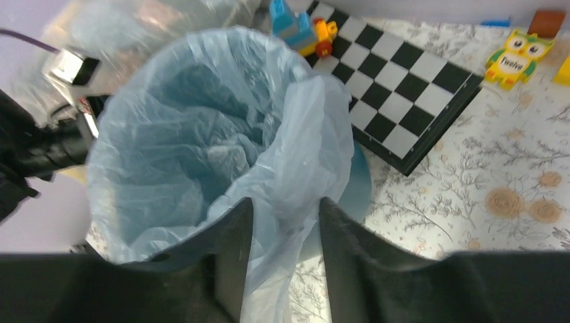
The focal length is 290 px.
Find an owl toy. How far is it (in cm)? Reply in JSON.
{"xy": [511, 64], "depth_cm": 37.3}
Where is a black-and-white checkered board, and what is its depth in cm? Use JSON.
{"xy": [412, 90], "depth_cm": 41.0}
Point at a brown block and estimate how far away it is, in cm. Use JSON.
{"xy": [549, 18], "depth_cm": 35.5}
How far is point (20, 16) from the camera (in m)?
0.61
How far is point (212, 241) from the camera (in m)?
0.08
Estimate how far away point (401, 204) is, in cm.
42.7
